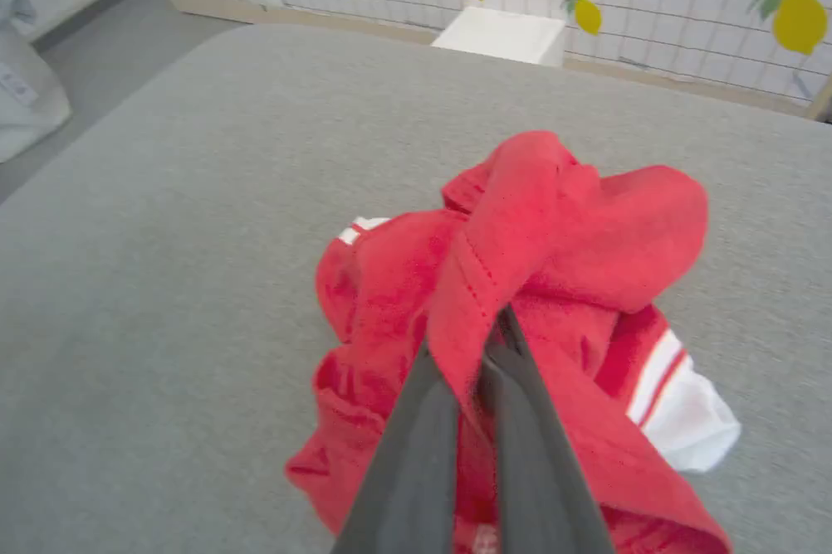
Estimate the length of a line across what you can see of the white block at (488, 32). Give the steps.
Actual size ≈ 23.7 cm
Edges: (448, 26), (564, 44)
Size in the image = sqrt((564 - 448)^2 + (44 - 26)^2) = 117 px
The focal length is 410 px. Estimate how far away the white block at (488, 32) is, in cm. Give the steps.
Depth = focal length * actual size / size in the image = 410 * 23.7 / 117 = 83.1 cm
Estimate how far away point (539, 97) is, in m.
0.326
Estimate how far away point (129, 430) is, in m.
0.216
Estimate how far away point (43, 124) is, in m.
1.072
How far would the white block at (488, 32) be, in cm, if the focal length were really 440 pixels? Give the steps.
Depth = focal length * actual size / size in the image = 440 * 23.7 / 117 = 89.1 cm
